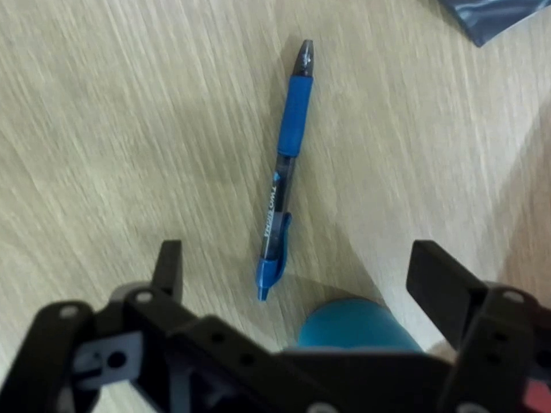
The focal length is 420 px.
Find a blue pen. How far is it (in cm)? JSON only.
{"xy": [271, 264], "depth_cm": 22.4}
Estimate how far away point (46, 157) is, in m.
0.212
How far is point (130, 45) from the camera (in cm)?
19.3
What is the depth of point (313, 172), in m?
0.217
